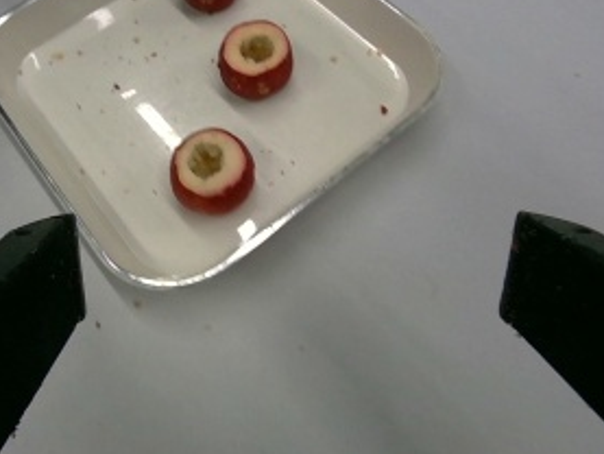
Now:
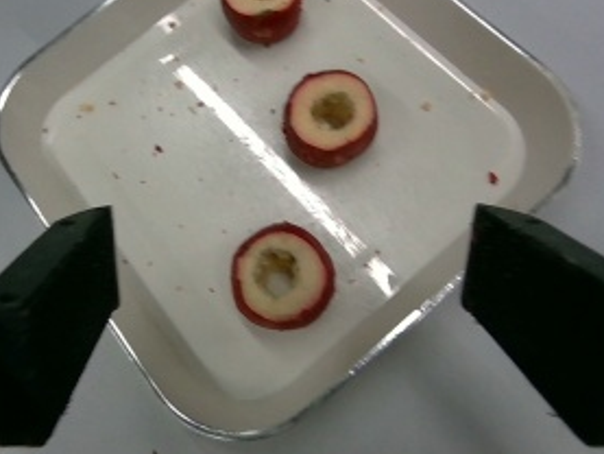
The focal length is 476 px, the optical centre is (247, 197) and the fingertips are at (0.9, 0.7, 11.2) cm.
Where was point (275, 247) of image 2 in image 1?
[206, 141]
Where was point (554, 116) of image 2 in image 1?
[425, 59]
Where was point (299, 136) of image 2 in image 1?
[229, 64]
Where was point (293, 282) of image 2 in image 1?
[219, 168]
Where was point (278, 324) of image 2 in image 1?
[205, 201]
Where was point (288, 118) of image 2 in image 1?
[222, 54]
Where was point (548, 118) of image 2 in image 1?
[421, 62]
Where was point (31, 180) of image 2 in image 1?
[6, 102]
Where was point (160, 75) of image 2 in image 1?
[121, 33]
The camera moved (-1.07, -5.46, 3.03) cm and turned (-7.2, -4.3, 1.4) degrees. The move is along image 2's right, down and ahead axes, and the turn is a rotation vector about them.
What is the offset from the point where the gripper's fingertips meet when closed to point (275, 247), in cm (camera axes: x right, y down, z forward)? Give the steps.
Same point in image 1: (206, 141)
Lens distortion: small
Without the rotation = (206, 141) rotated by (7.2, 4.3, -1.4) degrees = (239, 80)
Disparity in y = 80 - 247 = -167 px
Pixels from centre = 80 - 197 = -117 px
Depth = (focal length * move down - pixels from centre * move ahead) / disparity = (476 * (-5.46) - (-117) * 3.03) / (-167) = (-2598.96 - (-354.51)) / (-167) = -2244.45 / (-167) = 13.4 cm
Right of the camera = (x - centre x) * depth / focal length = (275 - 247) * 13.4 / 476 = 0.8 cm
Down from the camera = (y - centre y) * depth / focal length = (247 - 197) * 13.4 / 476 = 1.4 cm
Offset = (right, down, depth) - fingertips = (0.8, 1.4, 13.4) - (0.9, 0.7, 11.2) = (-0.1, 0.7, 2.2) cm
Between the fingers? no
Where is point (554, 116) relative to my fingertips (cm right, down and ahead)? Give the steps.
Same point in image 1: (425, 59)
Lens distortion: small
Without the rotation = (425, 59) rotated by (7.2, 4.3, -1.4) degrees = (472, -20)
Disparity in y = -20 - 116 = -136 px
Pixels from centre = -20 - 197 = -217 px
Depth = (focal length * move down - pixels from centre * move ahead) / disparity = (476 * (-5.46) - (-217) * 3.03) / (-136) = (-2598.96 - (-657.51)) / (-136) = -1941.45 / (-136) = 14.3 cm
Right of the camera = (x - centre x) * depth / focal length = (554 - 247) * 14.3 / 476 = 9.2 cm
Down from the camera = (y - centre y) * depth / focal length = (116 - 197) * 14.3 / 476 = -2.4 cm
Offset = (right, down, depth) - fingertips = (9.2, -2.4, 14.3) - (0.9, 0.7, 11.2) = (8.3, -3.1, 3.1) cm
Between the fingers? no
